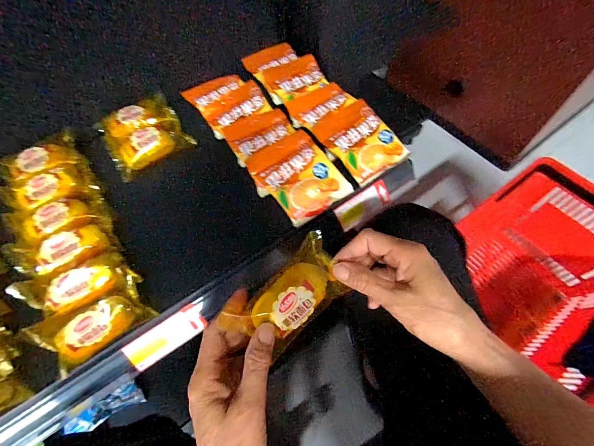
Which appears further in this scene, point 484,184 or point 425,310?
point 484,184

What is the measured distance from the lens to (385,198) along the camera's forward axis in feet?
1.52

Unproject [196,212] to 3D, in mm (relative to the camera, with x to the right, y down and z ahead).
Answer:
(-170, -18, 507)

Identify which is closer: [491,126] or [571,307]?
[571,307]

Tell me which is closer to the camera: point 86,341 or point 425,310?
point 425,310

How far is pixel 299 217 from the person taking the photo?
0.42 meters

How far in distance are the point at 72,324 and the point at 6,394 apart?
9.8 centimetres

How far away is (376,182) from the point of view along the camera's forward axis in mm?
456

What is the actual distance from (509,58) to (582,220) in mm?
451

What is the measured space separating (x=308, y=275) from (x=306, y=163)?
0.20m

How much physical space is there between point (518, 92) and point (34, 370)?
1.12 meters

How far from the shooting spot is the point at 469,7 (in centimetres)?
80.1

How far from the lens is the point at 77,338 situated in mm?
319

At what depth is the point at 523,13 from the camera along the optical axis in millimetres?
720

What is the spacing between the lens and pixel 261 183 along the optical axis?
0.43 metres

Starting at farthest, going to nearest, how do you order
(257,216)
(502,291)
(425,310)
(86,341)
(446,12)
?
(446,12) > (502,291) > (257,216) > (86,341) > (425,310)

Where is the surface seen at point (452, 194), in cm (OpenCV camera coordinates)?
(47.7, -8.8, 92.4)

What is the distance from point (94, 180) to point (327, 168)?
0.33 metres

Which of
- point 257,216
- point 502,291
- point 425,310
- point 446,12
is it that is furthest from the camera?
point 446,12

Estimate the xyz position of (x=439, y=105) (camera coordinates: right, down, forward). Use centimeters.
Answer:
(46.3, -38.0, 97.7)

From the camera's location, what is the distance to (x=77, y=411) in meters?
0.54

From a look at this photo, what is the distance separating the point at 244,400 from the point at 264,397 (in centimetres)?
1.6

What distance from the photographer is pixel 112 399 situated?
0.56m
